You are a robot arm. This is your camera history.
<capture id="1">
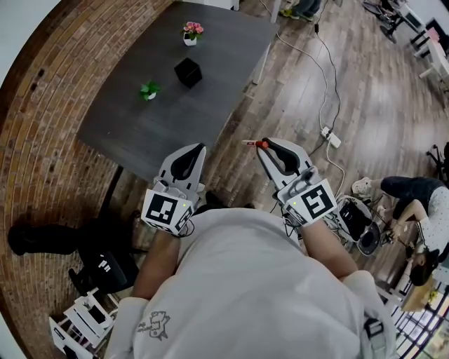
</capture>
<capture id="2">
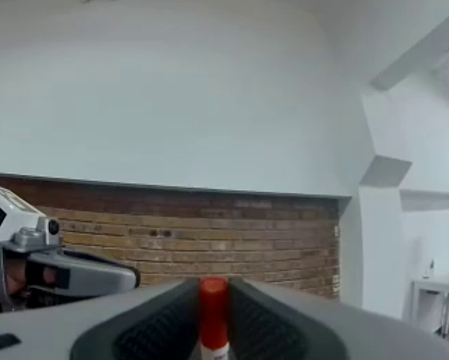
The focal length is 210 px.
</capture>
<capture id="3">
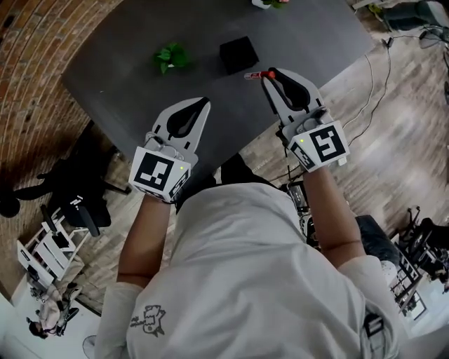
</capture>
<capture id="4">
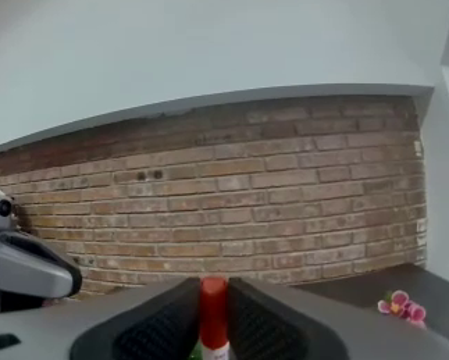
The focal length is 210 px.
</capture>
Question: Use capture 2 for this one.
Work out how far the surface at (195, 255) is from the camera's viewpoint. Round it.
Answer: 41 inches

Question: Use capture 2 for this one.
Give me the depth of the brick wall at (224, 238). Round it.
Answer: 43 inches

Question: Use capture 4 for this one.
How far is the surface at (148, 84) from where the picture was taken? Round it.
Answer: 25 inches

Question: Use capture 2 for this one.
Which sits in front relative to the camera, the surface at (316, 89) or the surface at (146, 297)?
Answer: The surface at (146, 297)

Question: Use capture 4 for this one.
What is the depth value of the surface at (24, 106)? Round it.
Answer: 28 inches

